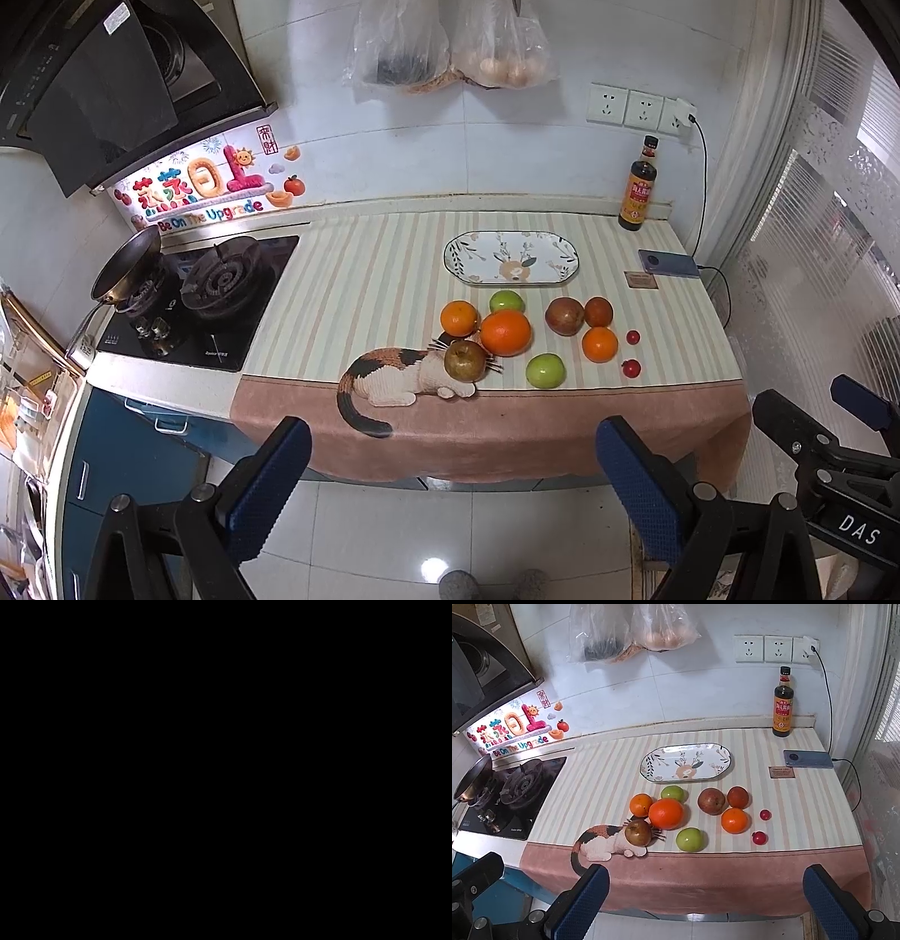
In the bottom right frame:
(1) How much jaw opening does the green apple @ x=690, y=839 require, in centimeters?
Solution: ~6.1cm
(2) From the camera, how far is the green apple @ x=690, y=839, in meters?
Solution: ~0.504m
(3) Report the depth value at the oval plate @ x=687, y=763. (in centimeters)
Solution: ~71.0cm
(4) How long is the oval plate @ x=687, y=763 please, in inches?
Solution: ~11.3in
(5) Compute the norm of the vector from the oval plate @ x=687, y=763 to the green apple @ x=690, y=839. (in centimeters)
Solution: ~28.6cm
